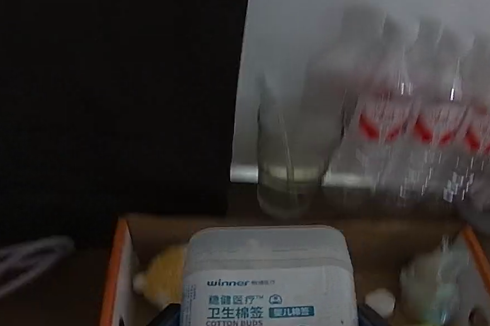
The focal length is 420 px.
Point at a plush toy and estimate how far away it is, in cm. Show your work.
Location: (159, 283)
Edges: (156, 306), (160, 252)
Apparent size = √((160 - 156)² + (306 - 252)²) = 54 px
Real size ≈ 4.5 cm
Distance from the camera = focal length · real size / apparent size = 420 · 4.5 / 54 = 35.0 cm
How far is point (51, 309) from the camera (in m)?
0.333
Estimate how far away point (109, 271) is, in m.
0.291
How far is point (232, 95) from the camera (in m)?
0.279
